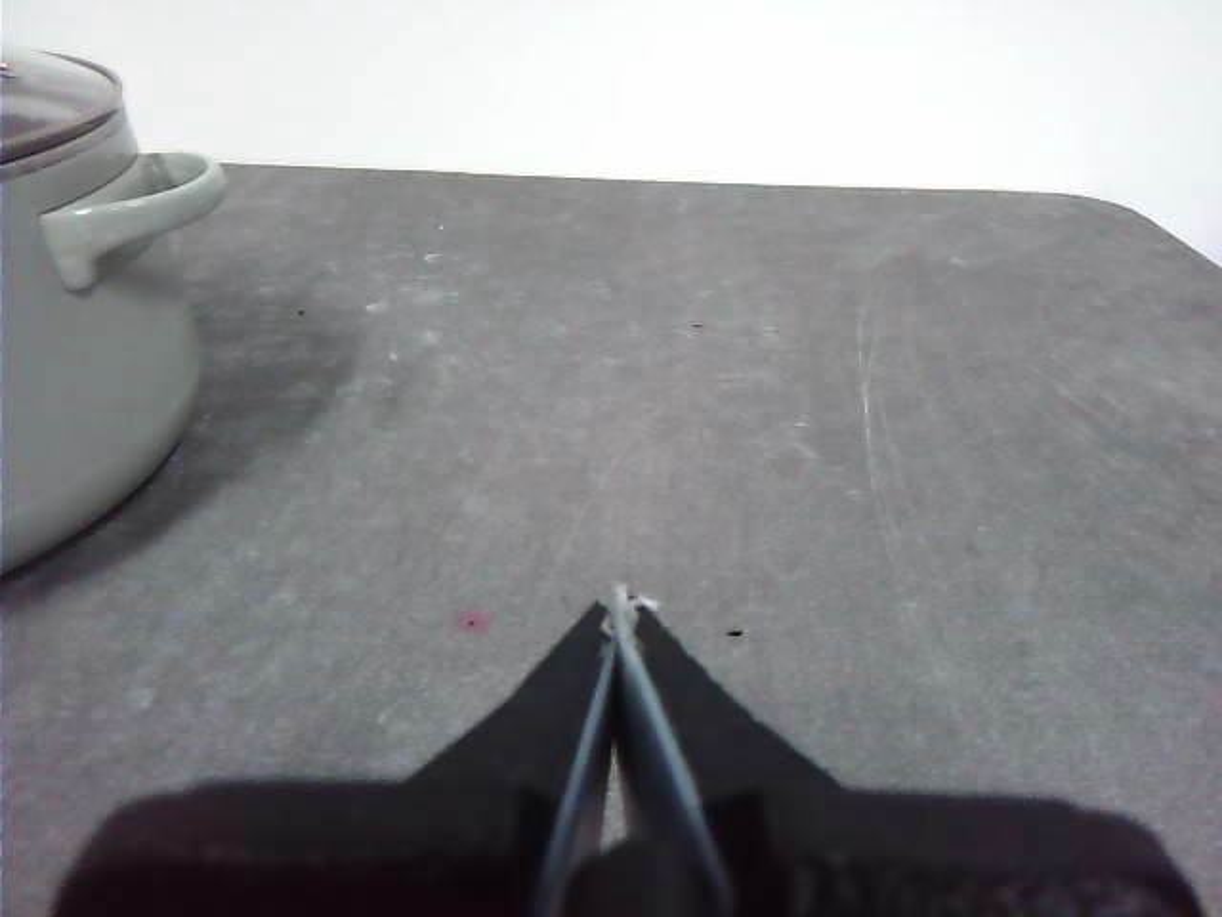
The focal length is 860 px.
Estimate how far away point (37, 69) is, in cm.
32.4
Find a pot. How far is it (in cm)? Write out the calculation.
Pixel: (100, 367)
Edge pixels: (112, 75), (112, 505)
Size in the image = 505 - 75 = 430 px
True size ≈ 15.9 cm
Depth = focal length * true size / size in the image = 860 * 15.9 / 430 = 31.8 cm
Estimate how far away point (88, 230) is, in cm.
26.4
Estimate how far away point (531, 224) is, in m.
0.629
